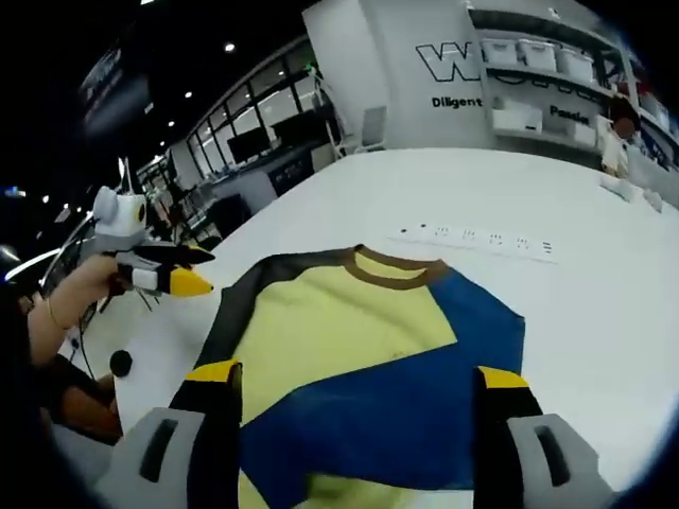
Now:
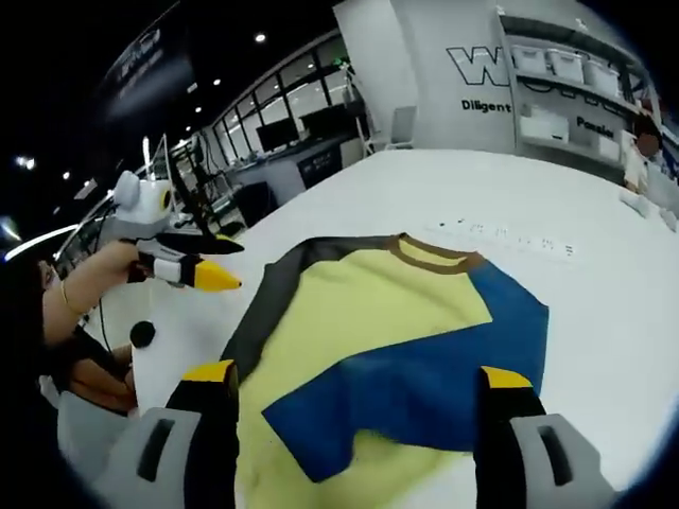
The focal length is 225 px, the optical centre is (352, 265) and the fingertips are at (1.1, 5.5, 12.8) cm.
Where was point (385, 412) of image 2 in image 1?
[339, 445]
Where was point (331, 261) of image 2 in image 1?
[286, 281]
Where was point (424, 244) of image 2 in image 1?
[383, 255]
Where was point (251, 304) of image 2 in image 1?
[211, 332]
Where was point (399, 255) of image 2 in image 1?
[355, 270]
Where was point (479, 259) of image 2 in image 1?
[442, 268]
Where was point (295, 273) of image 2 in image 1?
[250, 296]
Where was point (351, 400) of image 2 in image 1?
[304, 434]
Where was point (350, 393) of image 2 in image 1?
[303, 427]
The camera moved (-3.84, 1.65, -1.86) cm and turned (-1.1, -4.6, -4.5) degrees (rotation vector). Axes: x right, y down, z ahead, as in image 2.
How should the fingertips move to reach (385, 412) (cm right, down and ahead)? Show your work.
In image 1: (339, 445)
Lens distortion: too large to triangulate
Depth ≈ 15.2 cm
Right of the camera ≈ 2.7 cm
Down from the camera ≈ 11.8 cm
Offset = (right, down, depth) - fingertips = (2.7, 11.8, 15.2) - (1.1, 5.5, 12.8) = (1.6, 6.3, 2.4) cm
Is that point where the fingertips would close? no
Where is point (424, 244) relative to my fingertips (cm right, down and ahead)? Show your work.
In image 1: (383, 255)
Lens distortion: too large to triangulate
Depth ≈ 31.9 cm
Right of the camera ≈ 10.8 cm
Down from the camera ≈ -3.2 cm
Offset = (right, down, depth) - fingertips = (10.8, -3.2, 31.9) - (1.1, 5.5, 12.8) = (9.7, -8.7, 19.1) cm
Is that point where the fingertips would close? no
